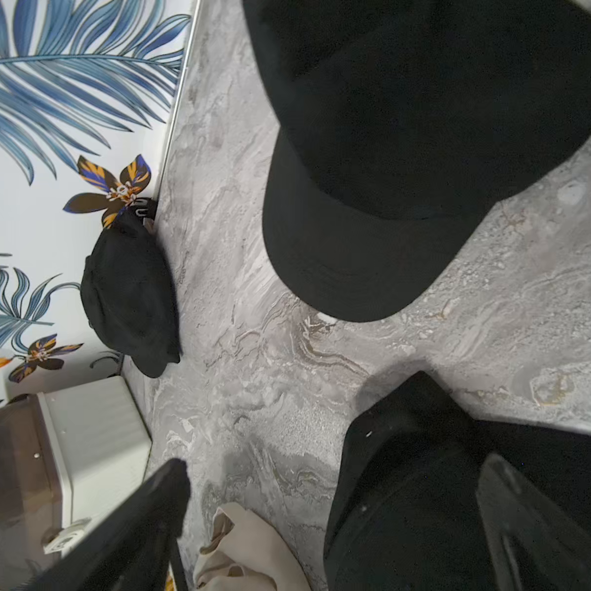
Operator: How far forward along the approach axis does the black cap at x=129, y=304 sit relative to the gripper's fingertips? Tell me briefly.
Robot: Approximately 31.0 cm.
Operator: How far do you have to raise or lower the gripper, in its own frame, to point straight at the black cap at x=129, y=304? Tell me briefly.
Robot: Move 12.0 cm down.
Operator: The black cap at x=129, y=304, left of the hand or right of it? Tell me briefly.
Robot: Looks like left.
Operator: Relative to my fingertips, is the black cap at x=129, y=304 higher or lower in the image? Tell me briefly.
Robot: In the image, the black cap at x=129, y=304 appears higher than the fingertips.
